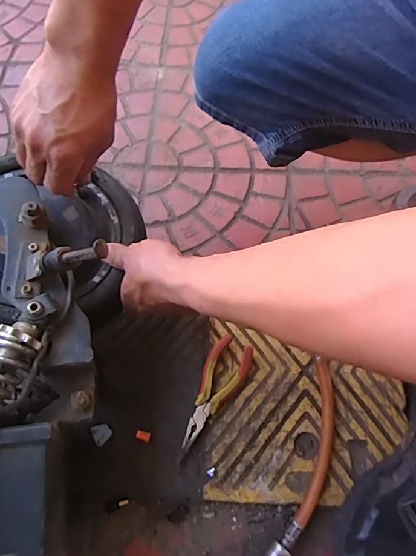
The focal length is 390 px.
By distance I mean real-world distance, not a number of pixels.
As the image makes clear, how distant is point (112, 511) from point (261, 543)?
0.175 metres

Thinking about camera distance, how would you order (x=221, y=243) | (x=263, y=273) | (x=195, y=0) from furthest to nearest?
(x=195, y=0)
(x=221, y=243)
(x=263, y=273)

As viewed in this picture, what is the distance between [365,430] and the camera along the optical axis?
47.2cm

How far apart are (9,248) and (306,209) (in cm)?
44.3

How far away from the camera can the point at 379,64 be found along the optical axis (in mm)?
361

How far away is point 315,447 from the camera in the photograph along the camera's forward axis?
1.557ft

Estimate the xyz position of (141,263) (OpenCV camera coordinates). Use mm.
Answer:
(-63, -13, 372)

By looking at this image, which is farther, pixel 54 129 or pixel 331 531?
pixel 331 531

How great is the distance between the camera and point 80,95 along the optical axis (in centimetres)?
35.1

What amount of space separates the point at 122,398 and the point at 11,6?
90.8 cm

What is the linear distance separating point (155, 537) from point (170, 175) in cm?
52.6

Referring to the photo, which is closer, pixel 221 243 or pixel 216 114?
pixel 216 114

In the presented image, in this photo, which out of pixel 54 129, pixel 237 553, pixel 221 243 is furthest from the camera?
pixel 221 243

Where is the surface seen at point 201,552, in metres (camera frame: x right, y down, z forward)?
(-0.007, 0.310, 0.445)

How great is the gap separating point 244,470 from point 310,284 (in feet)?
1.069

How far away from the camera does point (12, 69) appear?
0.783 meters

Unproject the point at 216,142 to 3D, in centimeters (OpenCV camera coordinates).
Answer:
(1.5, -24.4, 71.0)

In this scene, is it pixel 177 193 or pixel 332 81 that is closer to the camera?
pixel 332 81

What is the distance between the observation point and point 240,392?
1.601 ft

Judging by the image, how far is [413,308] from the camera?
182mm

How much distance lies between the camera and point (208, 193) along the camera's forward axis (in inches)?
26.02

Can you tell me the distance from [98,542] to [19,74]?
2.689 ft

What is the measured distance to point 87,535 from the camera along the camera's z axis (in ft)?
1.468
